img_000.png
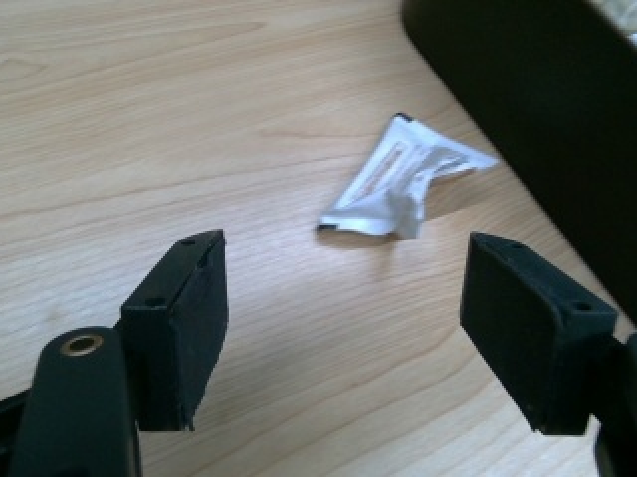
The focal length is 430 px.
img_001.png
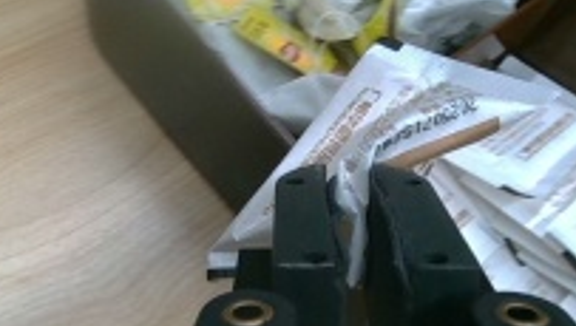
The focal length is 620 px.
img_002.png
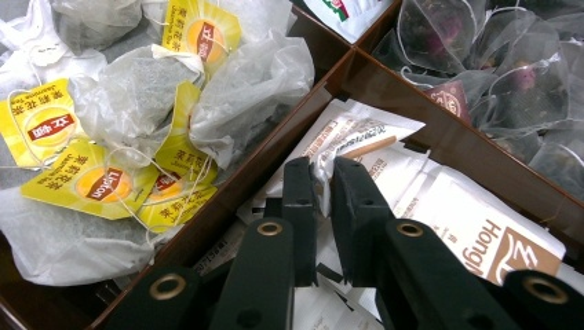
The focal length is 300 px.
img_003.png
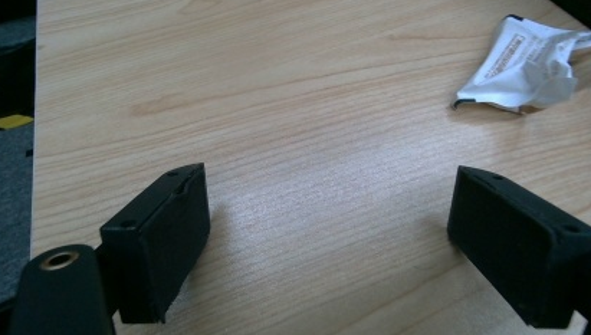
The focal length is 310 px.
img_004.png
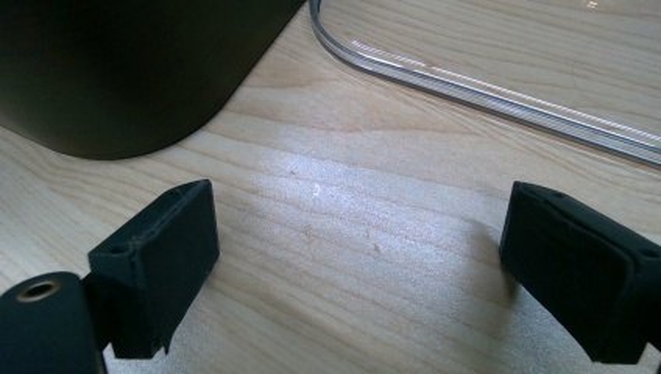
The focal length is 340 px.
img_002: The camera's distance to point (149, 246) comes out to 8 centimeters.
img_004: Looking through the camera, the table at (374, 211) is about 11 centimeters away.
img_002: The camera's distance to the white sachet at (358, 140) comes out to 10 centimeters.
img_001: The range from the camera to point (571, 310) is 18 centimeters.
